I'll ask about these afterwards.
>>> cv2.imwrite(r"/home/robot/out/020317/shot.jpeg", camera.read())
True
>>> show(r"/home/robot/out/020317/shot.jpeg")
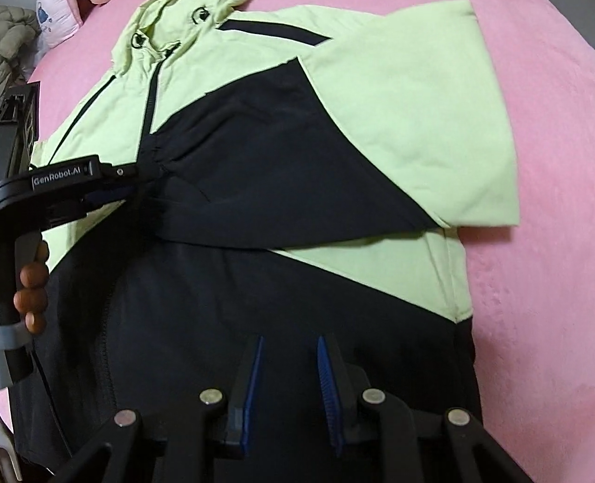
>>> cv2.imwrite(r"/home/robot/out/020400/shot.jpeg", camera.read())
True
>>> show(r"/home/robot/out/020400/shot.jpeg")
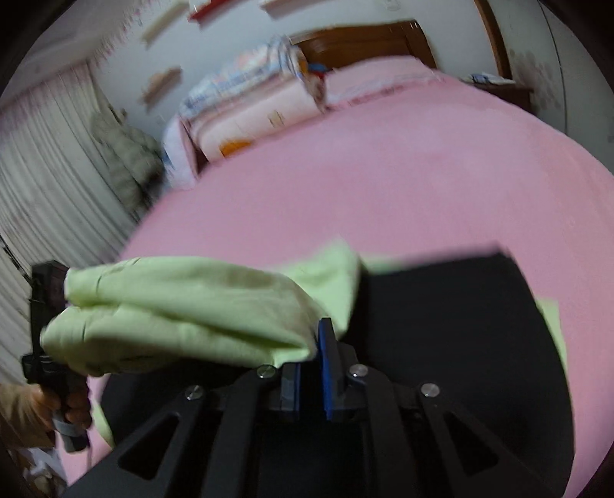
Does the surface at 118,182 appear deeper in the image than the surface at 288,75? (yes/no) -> yes
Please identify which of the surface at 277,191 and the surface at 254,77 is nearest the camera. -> the surface at 277,191
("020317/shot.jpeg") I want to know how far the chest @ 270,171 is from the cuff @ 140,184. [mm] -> 133 mm
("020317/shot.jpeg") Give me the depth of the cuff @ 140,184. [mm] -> 239 mm
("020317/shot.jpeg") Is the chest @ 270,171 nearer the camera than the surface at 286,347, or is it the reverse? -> the surface at 286,347
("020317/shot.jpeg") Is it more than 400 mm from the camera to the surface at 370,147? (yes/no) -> no
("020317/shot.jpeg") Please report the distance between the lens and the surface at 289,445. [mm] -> 144 mm
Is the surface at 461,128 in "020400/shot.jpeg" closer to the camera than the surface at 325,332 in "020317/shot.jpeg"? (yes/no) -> no
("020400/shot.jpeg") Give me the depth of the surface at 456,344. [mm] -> 159 mm
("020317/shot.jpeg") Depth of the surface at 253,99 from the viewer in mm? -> 222 mm
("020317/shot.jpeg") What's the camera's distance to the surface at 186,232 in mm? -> 211 mm
